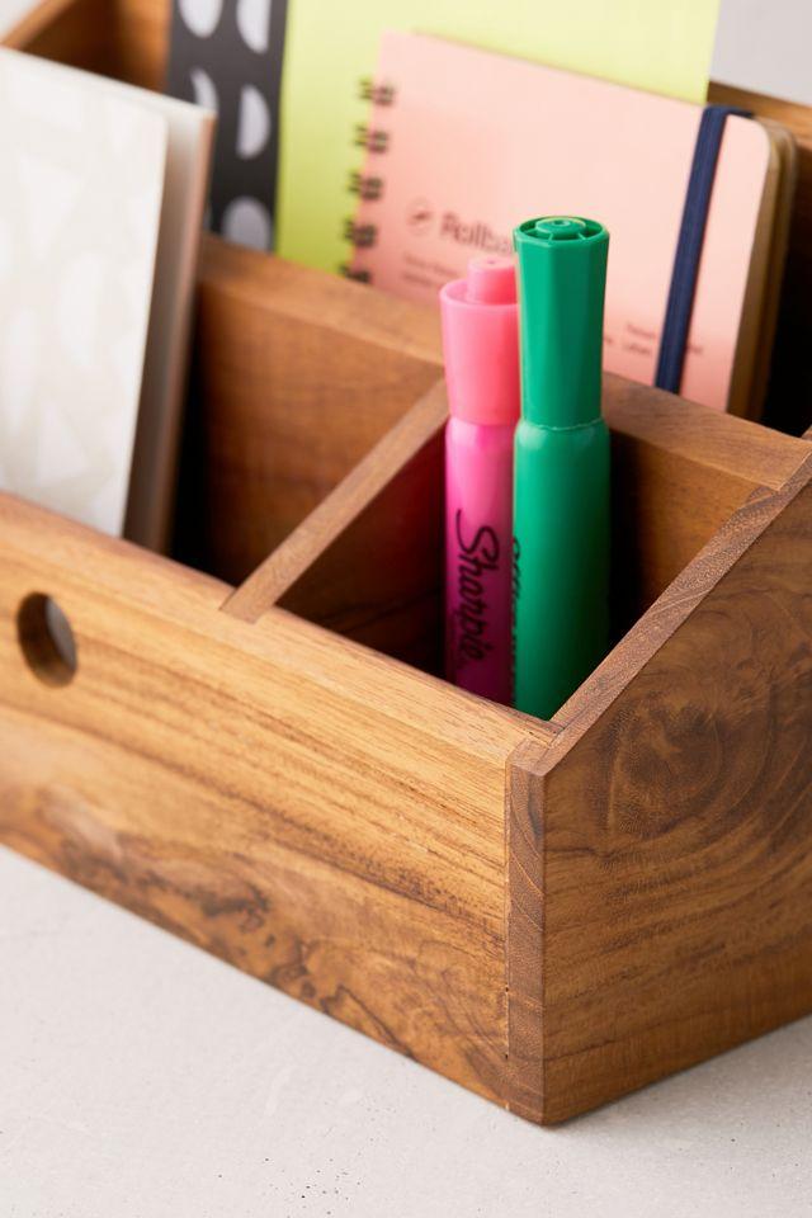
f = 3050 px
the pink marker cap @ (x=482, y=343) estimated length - 4 cm
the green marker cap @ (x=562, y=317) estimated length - 5 cm
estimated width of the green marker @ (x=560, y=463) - 2 cm
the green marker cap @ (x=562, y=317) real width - 2 cm
